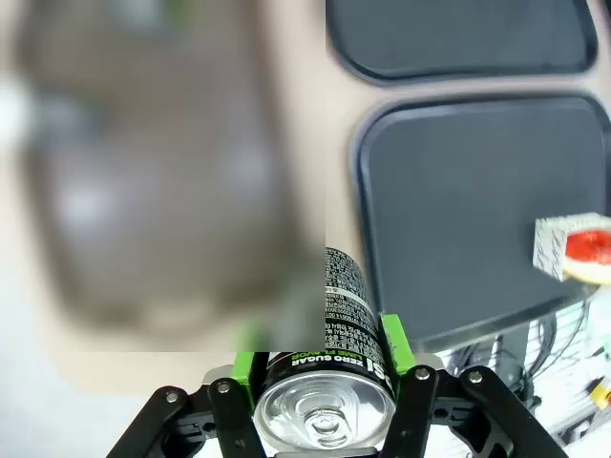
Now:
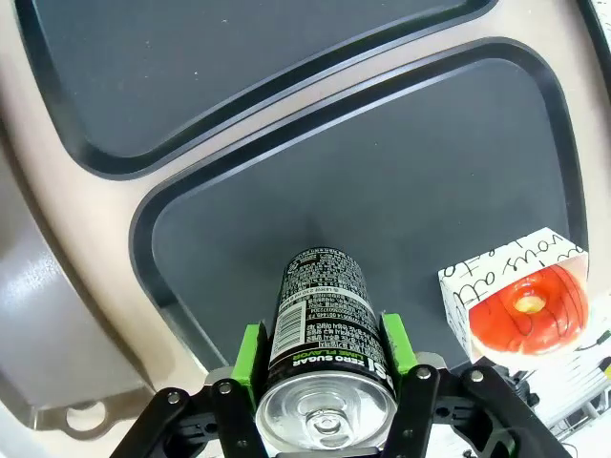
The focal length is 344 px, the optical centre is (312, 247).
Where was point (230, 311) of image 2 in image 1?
[402, 213]
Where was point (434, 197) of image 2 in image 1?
[543, 168]
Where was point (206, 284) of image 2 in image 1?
[393, 185]
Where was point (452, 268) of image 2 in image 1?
[544, 221]
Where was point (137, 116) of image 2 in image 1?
[385, 46]
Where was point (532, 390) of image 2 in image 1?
[535, 393]
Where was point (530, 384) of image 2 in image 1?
[535, 386]
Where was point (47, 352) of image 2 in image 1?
[169, 229]
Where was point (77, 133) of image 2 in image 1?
[328, 35]
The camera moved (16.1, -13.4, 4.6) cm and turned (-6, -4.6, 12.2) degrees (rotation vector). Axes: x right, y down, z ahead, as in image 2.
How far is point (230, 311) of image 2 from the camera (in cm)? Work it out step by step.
In image 1: (402, 213)
Lens distortion: small
Without the rotation = (402, 213) rotated by (6, 4.6, -12.2) degrees = (420, 153)
Shift in x = 420 - 230 = 190 px
Pixels from centre = 420 - 312 = 108 px
Depth = (focal length · move right - pixels from centre · move ahead) / shift = (344 · 16.1 - 108 · 4.6) / 190 = (5538.4 - 496.8) / 190 = 5041.6 / 190 = 26.5 cm
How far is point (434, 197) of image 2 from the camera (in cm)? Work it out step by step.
In image 1: (543, 168)
Lens distortion: too large to triangulate
Estimated depth ≈ 23.0 cm
